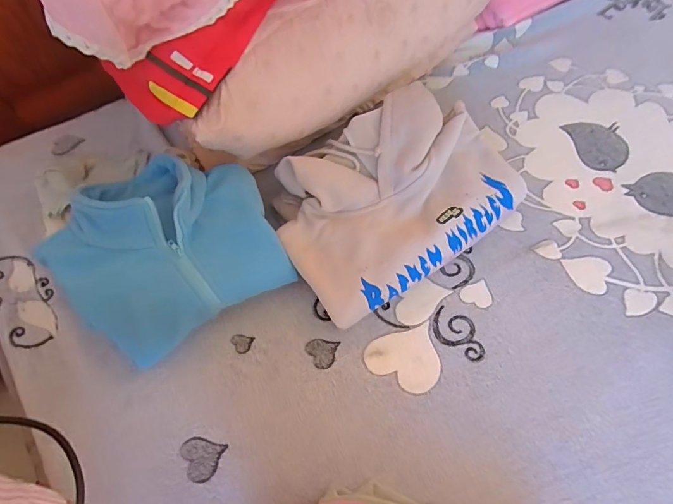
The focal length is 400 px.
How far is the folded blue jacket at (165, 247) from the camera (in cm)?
57.0
